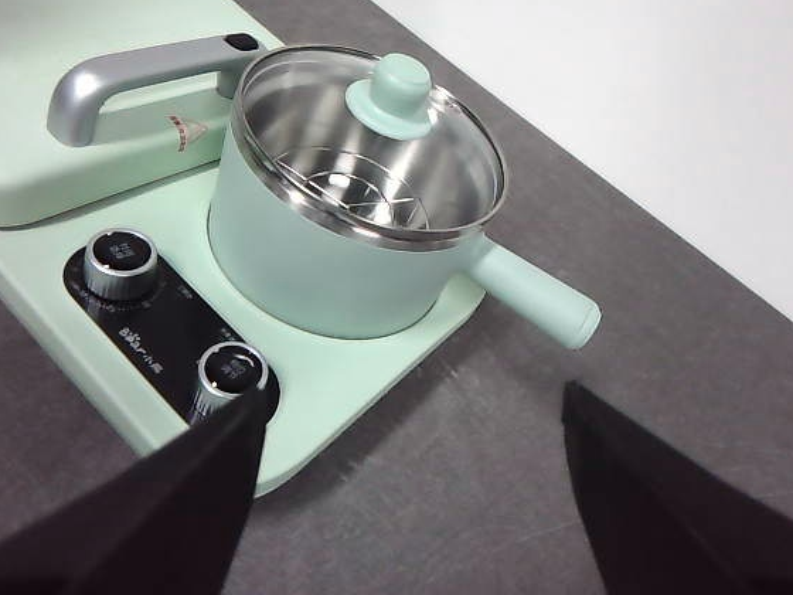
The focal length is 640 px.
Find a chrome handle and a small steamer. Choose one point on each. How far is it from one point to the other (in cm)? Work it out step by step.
Chrome handle: pixel (133, 80), depth ≈ 33.6 cm
Small steamer: pixel (323, 248), depth ≈ 31.4 cm
Offset in the image plane ≈ 13.5 cm
Depth offset = 33.6 − 31.4 = 2.2 cm
Straight-line distance = √(offset in the image plane² + depth offset²) = √(13.5² + 2.2²) = 13.7 cm
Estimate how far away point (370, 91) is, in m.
0.332
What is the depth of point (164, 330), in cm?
32.0
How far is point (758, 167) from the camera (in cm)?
64.9
